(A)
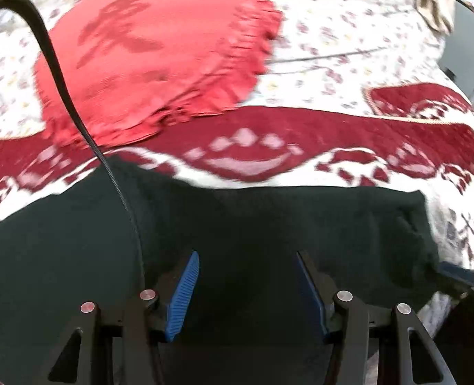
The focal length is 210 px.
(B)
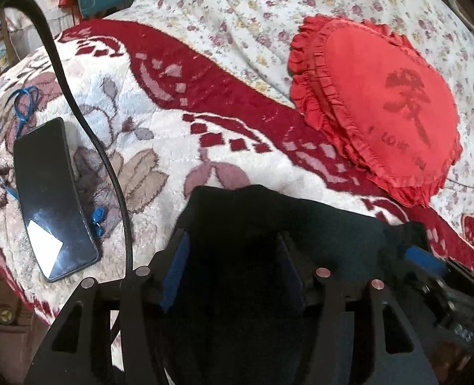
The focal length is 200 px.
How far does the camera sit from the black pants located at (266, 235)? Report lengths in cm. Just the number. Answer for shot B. 12.5
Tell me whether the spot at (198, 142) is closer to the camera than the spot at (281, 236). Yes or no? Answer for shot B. No
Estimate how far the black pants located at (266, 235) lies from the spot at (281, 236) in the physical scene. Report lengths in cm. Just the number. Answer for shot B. 1.7
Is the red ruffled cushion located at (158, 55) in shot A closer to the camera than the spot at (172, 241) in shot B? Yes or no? No
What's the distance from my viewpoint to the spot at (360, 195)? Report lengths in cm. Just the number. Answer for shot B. 20.7
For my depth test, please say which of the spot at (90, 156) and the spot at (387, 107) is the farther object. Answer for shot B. spot at (387, 107)
